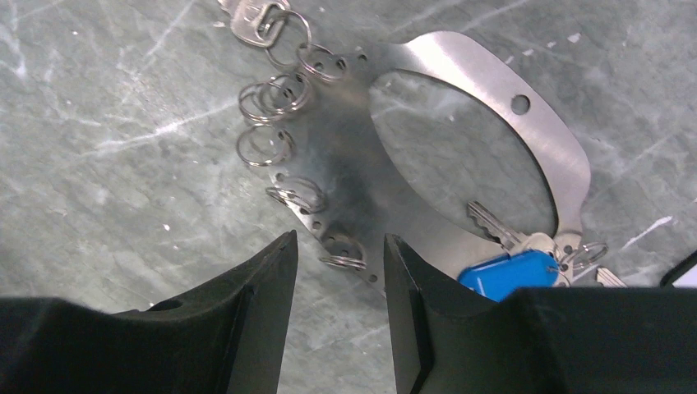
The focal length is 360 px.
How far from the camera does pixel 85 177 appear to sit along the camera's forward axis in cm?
17.1

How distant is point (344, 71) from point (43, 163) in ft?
0.494

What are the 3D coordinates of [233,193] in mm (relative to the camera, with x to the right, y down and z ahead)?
(-58, -1, 172)

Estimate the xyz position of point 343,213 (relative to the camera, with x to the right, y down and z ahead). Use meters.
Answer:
(-0.005, 0.009, 0.174)

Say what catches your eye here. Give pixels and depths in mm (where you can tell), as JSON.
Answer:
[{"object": "keyring", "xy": [493, 91]}, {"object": "blue-tagged key", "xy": [510, 273], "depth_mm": 172}]

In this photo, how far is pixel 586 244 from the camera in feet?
0.582

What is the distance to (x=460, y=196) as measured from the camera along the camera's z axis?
0.565 feet

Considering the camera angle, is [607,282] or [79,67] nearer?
[79,67]

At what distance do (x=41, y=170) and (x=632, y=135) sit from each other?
0.282m

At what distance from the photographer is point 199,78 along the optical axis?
0.526 feet

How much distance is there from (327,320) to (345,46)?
0.135m

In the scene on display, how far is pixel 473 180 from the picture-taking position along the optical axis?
0.171 metres

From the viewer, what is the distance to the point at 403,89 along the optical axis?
16.1 centimetres

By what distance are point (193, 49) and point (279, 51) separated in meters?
0.038

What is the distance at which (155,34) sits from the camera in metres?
0.156

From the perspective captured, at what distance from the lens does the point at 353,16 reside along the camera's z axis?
155 mm

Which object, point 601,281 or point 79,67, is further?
point 601,281

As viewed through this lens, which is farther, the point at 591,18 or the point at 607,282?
the point at 607,282
